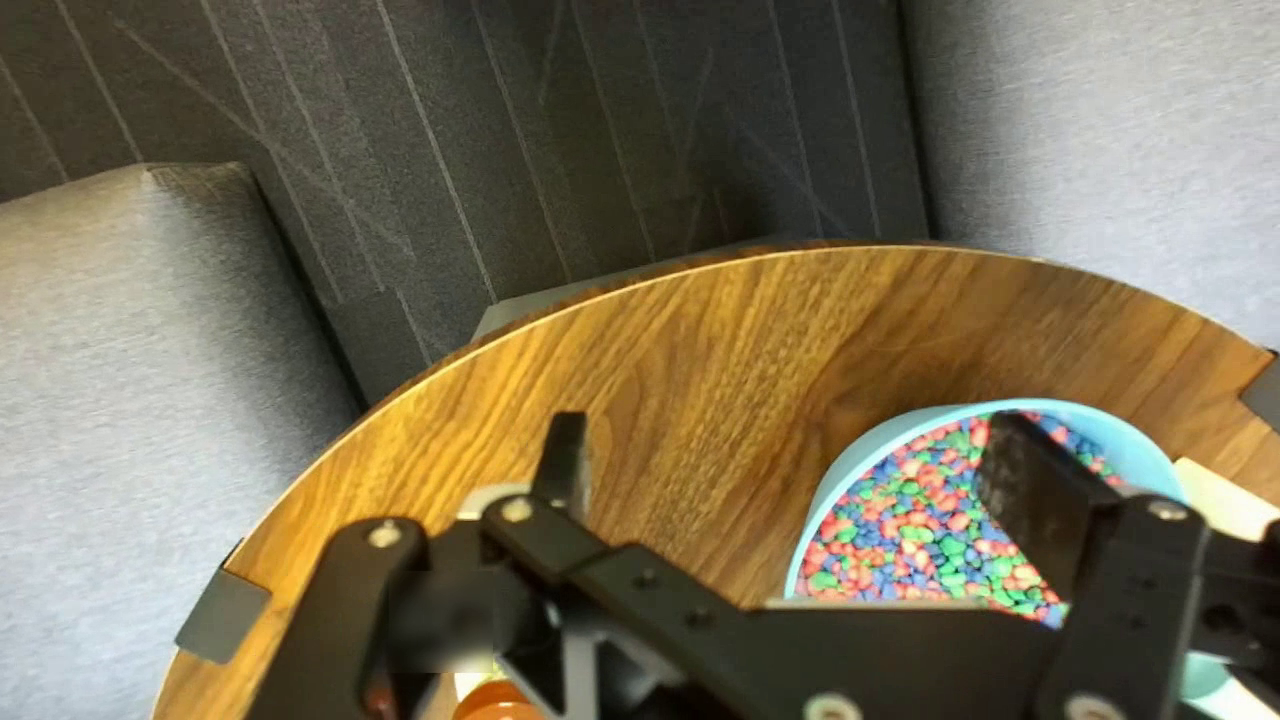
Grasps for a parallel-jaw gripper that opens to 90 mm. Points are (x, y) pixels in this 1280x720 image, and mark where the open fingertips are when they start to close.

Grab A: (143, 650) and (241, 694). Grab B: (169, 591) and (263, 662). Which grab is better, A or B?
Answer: B

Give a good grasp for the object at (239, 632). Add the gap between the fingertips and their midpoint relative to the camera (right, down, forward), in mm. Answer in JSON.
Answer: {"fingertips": [[175, 592], [276, 635]], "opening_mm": 50, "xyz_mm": [-201, 121, 353]}

